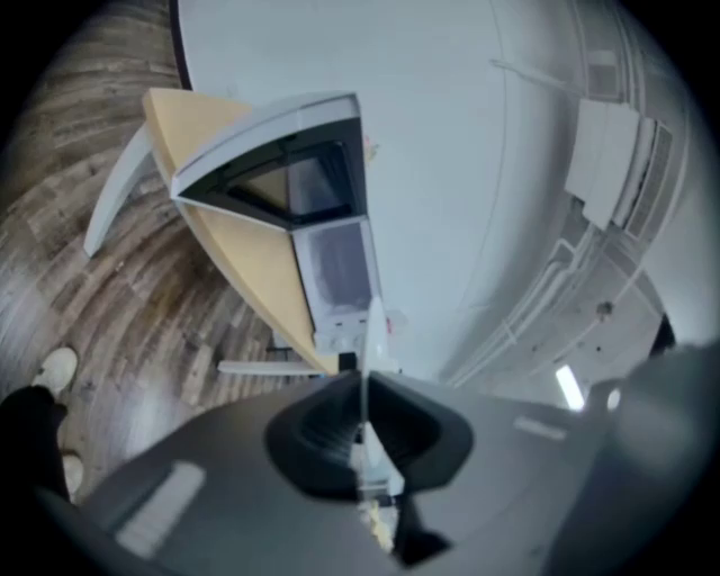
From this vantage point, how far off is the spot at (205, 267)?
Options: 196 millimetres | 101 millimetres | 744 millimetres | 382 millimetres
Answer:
744 millimetres
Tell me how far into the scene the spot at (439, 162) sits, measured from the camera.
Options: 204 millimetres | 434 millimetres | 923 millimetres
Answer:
923 millimetres
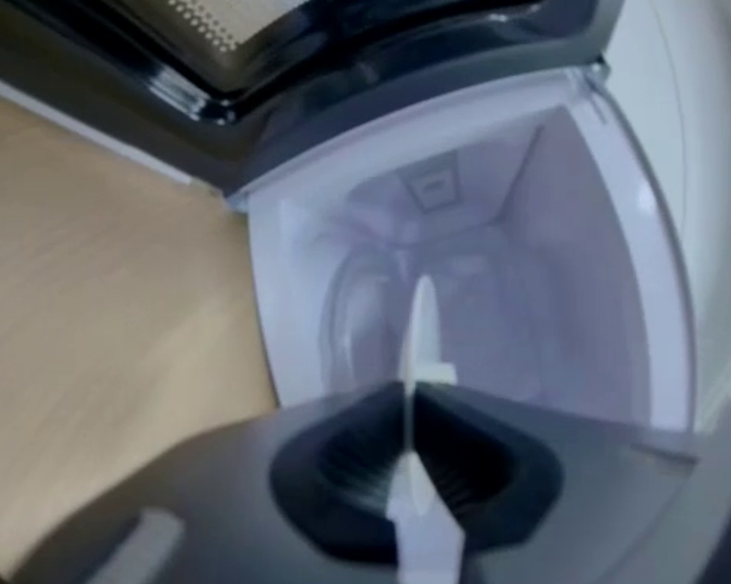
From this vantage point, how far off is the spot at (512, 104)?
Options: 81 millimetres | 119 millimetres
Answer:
81 millimetres
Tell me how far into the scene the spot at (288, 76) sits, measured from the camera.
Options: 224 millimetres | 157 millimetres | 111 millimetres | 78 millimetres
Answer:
78 millimetres
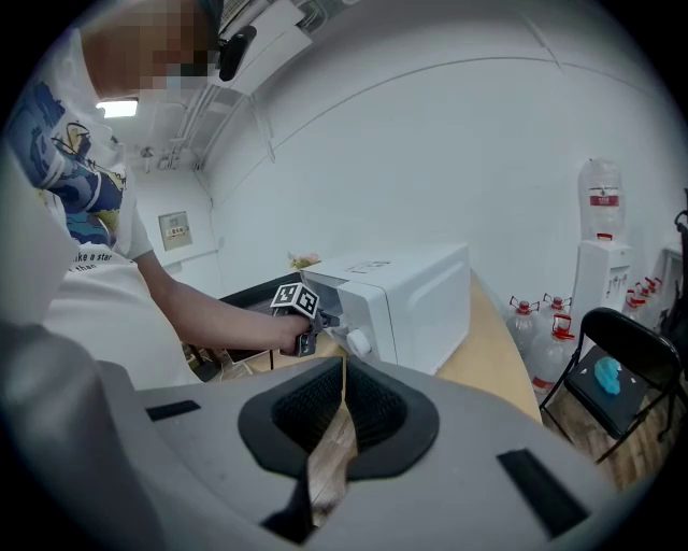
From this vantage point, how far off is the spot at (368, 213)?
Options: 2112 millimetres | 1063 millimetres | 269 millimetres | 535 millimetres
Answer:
1063 millimetres
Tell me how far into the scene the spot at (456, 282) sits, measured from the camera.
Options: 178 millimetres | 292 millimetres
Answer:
292 millimetres
